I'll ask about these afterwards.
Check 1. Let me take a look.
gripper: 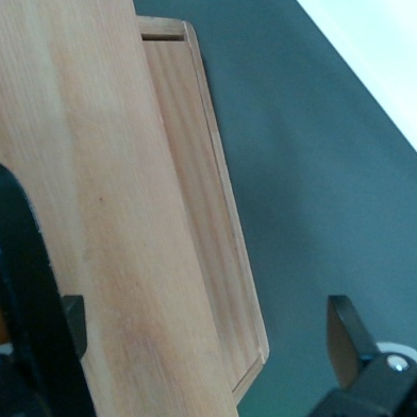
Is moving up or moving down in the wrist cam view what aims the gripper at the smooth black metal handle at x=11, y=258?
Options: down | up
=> up
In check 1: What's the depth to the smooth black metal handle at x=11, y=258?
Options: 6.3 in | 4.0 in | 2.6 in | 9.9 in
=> 4.0 in
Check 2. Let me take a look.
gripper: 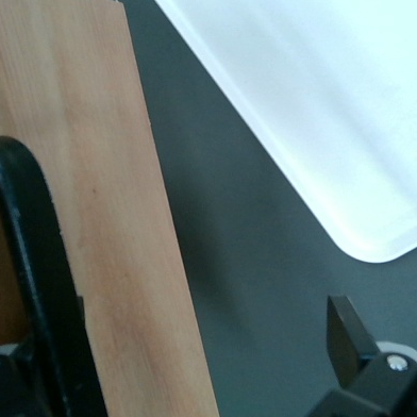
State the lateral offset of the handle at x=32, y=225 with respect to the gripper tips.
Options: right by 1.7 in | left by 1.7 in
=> left by 1.7 in
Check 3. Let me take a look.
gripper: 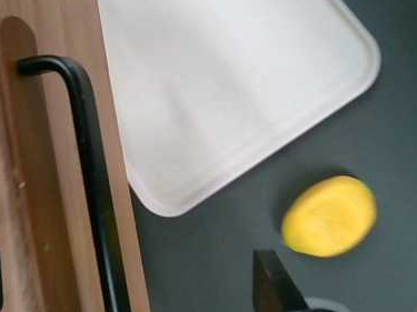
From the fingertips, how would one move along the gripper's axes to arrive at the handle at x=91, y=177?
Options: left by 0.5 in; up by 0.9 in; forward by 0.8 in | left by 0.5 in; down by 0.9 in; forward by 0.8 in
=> left by 0.5 in; up by 0.9 in; forward by 0.8 in
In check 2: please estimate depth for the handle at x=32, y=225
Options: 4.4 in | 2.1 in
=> 4.4 in
